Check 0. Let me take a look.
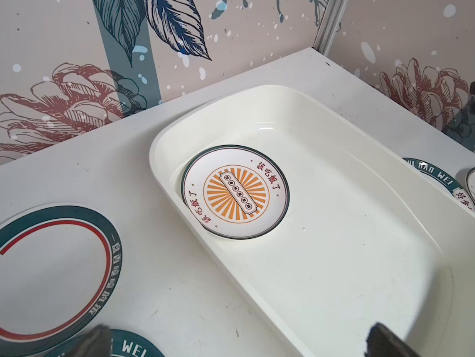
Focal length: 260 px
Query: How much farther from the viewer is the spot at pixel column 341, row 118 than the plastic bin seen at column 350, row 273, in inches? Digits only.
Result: 3.0
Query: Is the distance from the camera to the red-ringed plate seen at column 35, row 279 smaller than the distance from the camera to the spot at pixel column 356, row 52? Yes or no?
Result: yes
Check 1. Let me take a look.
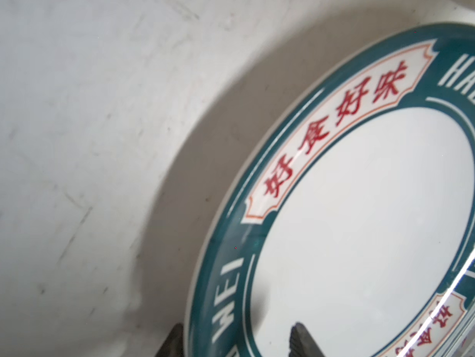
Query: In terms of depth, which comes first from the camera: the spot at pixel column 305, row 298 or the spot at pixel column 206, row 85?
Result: spot at pixel column 206, row 85
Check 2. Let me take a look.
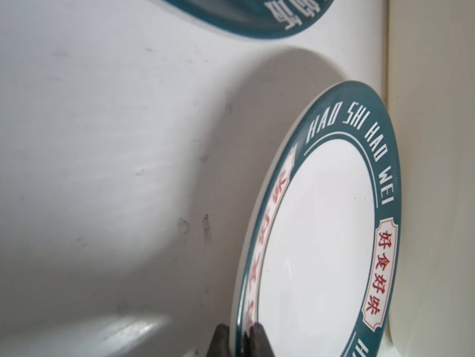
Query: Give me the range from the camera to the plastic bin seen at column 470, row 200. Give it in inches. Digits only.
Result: 6.6
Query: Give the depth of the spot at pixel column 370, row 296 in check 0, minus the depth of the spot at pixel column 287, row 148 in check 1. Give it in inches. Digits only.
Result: 11.7
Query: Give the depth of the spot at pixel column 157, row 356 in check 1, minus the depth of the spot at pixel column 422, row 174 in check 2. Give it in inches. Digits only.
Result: -4.6
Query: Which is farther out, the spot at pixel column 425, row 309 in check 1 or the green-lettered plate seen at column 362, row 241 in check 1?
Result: spot at pixel column 425, row 309 in check 1
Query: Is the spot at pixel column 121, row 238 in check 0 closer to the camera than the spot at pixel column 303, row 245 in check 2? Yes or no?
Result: no
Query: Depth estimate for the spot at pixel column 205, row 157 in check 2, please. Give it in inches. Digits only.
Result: 3.5
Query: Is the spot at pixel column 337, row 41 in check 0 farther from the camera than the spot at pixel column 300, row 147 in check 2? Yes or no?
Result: yes
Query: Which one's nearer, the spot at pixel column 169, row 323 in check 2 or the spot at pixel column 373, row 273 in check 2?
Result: spot at pixel column 169, row 323 in check 2
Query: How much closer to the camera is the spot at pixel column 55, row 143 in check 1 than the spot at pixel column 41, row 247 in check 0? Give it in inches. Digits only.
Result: 11.2
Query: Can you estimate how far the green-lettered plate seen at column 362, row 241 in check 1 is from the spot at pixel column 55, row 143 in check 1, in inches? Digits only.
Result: 4.6
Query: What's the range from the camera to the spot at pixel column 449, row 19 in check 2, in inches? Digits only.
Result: 6.2
